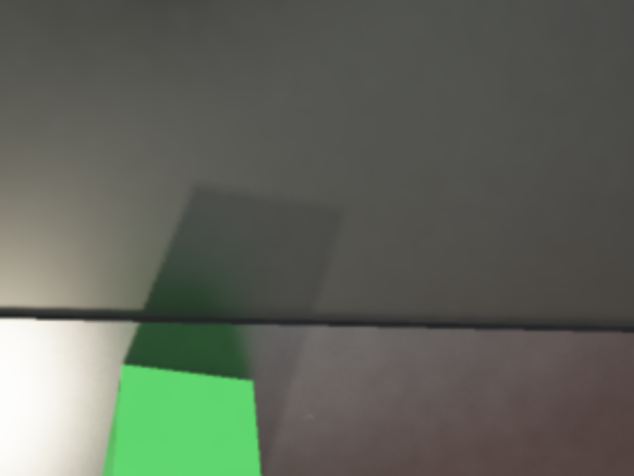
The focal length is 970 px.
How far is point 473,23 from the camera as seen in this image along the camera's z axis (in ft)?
0.667

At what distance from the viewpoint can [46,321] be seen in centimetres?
23.0

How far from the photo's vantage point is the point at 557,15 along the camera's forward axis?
8.05 inches

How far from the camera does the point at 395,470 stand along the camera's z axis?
0.271 meters

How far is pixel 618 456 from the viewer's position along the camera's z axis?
27.7 cm

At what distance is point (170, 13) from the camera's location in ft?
0.636

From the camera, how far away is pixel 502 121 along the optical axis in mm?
217

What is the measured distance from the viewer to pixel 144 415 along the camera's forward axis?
227mm

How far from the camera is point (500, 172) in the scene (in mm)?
224
